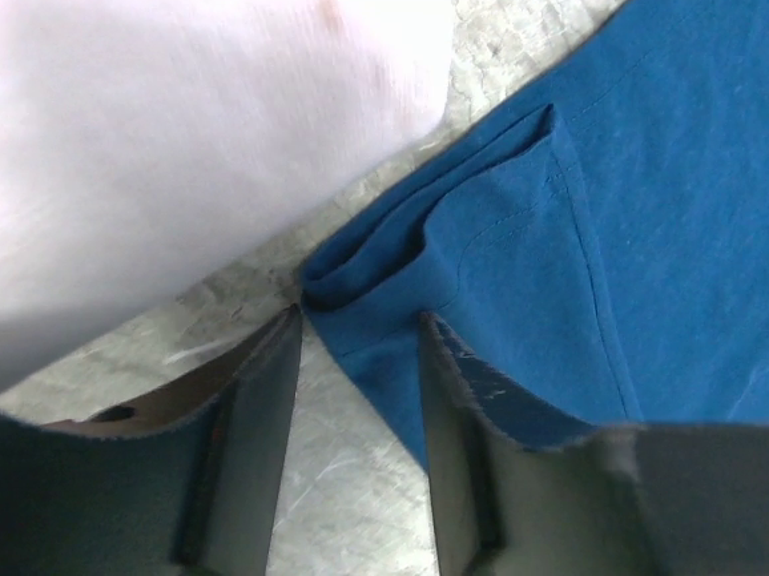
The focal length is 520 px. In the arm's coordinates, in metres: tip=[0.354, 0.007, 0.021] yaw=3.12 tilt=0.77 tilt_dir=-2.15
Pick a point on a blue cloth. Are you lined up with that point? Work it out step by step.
Blue cloth: at (607, 237)
Going straight down, the gripper lands at: (348, 314)
Offset right in the image ~ 0.104 m
Offset up in the image ~ 0.014 m
Image right, in the arm's axes = (cos(yaw), sin(yaw)) = (cos(3.12), sin(3.12)) = (-1.000, 0.022)
Image up, in the arm's axes = (-sin(yaw), cos(yaw)) = (-0.022, -1.000)
Move = offset right * image right + offset up * image up = 0.104 * (-1.000, 0.022) + 0.014 * (-0.022, -1.000) = (-0.104, -0.012) m
Target = tip + move = (0.354, 0.007) + (-0.104, -0.012) = (0.250, -0.005) m
Length of the move = sqrt((-0.104)**2 + (-0.012)**2) = 0.105 m
Lined up (within 0.02 m)? 0.105 >= 0.02, so no
